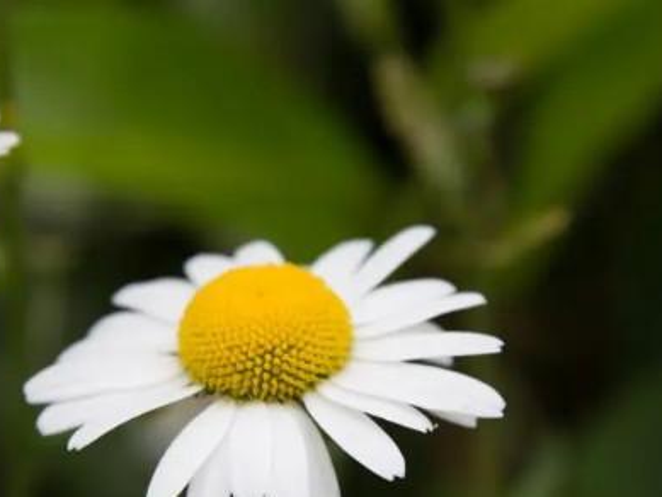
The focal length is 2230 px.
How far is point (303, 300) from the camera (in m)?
0.214
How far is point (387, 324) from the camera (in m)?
0.216
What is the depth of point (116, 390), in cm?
21.4
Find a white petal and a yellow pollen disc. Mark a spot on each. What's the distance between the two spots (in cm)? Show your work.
White petal: at (422, 387), depth ≈ 20.4 cm
Yellow pollen disc: at (264, 334), depth ≈ 21.2 cm
Offset across the image ≈ 1.5 cm
Depth offset = 21.2 - 20.4 = 0.8 cm
Straight-line distance = √(offset across the image² + depth offset²) = √(1.5² + 0.8²) = 1.7 cm
